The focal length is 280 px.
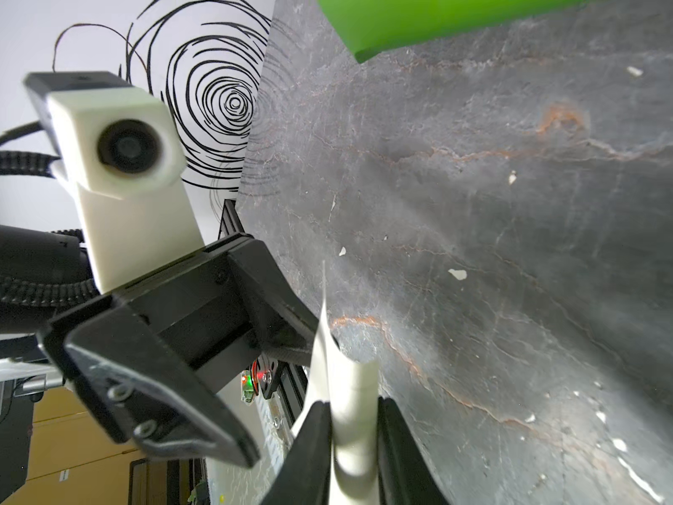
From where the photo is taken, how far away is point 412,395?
0.18 m

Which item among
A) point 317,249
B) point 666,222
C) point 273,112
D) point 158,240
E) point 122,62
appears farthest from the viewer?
point 122,62

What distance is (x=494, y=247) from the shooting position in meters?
0.14

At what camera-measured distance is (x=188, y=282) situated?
143 mm

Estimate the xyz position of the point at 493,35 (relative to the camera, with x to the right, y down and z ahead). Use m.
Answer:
(0.085, -0.110, 0.148)

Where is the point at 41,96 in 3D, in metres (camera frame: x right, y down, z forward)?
(-0.102, -0.051, 0.104)

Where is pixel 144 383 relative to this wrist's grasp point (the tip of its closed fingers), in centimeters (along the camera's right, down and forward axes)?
(-7.3, -0.8, 0.8)

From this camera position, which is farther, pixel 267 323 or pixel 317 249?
pixel 317 249

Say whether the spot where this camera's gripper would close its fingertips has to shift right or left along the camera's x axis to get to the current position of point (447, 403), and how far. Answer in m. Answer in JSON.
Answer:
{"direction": "right", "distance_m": 0.058}

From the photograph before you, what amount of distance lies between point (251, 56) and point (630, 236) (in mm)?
591

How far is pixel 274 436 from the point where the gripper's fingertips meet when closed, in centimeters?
30.4

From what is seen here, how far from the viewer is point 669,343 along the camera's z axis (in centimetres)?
9.0

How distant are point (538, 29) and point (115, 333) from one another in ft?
0.73

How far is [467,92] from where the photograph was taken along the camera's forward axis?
15.9 centimetres

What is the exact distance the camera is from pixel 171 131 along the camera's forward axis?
12.5 cm

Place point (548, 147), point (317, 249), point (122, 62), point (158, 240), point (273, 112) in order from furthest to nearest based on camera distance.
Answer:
point (122, 62)
point (273, 112)
point (317, 249)
point (158, 240)
point (548, 147)

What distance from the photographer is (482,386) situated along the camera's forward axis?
144 mm

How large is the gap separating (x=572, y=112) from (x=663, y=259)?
0.214 feet

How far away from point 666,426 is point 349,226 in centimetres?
20.4

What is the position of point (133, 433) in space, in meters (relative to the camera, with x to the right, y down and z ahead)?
(-0.088, 0.073, 0.128)

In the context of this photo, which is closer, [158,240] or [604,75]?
[604,75]

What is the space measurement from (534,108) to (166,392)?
0.19m

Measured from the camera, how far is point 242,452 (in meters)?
0.09

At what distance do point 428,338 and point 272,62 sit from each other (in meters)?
0.44

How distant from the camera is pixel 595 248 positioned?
0.354ft

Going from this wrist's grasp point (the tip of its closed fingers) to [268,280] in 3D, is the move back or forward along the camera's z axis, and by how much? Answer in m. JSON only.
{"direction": "forward", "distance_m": 0.046}

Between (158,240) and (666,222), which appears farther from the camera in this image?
(158,240)
